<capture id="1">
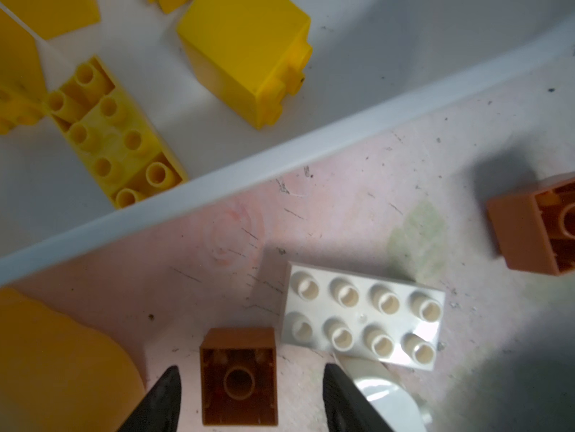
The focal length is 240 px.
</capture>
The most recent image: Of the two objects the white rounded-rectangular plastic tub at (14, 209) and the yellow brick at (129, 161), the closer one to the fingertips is the yellow brick.
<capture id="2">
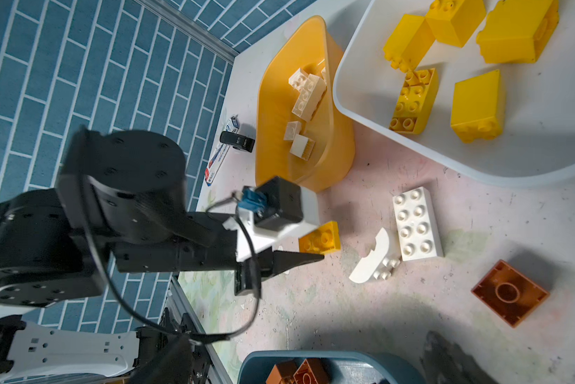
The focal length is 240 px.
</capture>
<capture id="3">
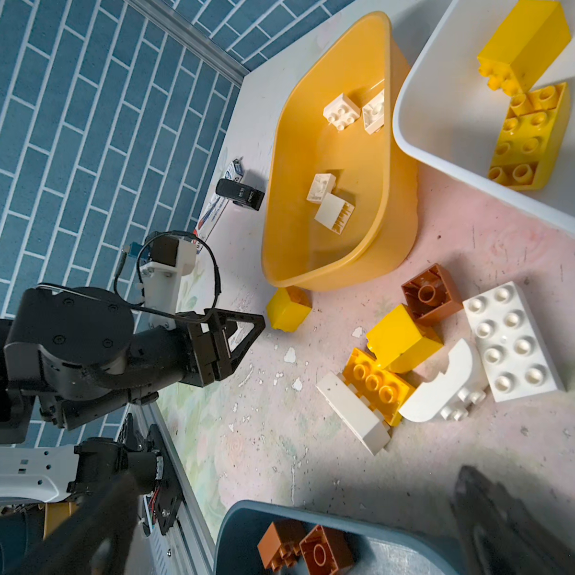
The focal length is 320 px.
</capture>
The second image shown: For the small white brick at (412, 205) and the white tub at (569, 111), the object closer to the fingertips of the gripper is the small white brick.
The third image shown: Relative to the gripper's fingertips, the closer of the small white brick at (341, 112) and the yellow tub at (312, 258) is the yellow tub.
